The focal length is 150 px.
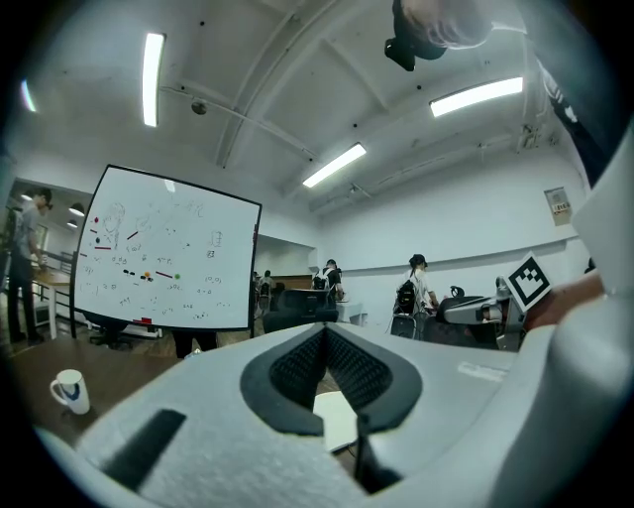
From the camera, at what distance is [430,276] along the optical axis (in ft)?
7.13

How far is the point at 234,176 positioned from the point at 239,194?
0.45m

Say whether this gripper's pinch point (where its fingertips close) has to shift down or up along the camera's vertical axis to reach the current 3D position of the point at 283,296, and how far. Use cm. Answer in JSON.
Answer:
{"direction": "down", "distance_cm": 22.0}

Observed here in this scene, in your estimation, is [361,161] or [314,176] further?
[361,161]

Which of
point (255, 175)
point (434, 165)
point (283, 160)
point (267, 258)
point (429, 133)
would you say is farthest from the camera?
point (267, 258)

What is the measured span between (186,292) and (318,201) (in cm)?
355.2

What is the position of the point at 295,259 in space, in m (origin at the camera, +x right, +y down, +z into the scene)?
(-0.789, 0.243, 4.643)

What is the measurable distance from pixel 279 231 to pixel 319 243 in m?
1.20

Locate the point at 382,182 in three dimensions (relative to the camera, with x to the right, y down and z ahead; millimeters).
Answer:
(1152, -1296, 2523)

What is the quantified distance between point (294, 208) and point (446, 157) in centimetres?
333.4

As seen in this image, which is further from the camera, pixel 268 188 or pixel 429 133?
pixel 268 188

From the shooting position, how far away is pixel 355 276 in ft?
10.64

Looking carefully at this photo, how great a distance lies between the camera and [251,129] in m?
1.84

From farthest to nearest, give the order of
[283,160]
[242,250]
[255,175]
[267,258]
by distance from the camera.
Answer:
1. [267,258]
2. [255,175]
3. [283,160]
4. [242,250]

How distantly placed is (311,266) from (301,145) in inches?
112.70

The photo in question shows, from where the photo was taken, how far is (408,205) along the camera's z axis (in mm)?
2521

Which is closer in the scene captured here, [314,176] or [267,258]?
[314,176]

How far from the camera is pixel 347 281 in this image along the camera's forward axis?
11.085ft

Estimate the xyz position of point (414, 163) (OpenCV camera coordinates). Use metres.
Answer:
(1.600, -1.513, 2.094)

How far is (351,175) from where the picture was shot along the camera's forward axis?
2833mm

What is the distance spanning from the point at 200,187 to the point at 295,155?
7.471ft

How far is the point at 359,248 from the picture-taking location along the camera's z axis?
3.21m

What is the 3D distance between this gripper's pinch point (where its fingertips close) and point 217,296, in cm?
95.2

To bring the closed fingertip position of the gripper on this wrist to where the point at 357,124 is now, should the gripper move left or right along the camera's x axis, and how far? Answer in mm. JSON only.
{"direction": "right", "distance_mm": 547}

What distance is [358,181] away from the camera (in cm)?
294.3

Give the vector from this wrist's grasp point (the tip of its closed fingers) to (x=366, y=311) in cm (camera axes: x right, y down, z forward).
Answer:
(93.5, 118.7, 282.6)

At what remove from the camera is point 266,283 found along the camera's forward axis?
394.3 cm
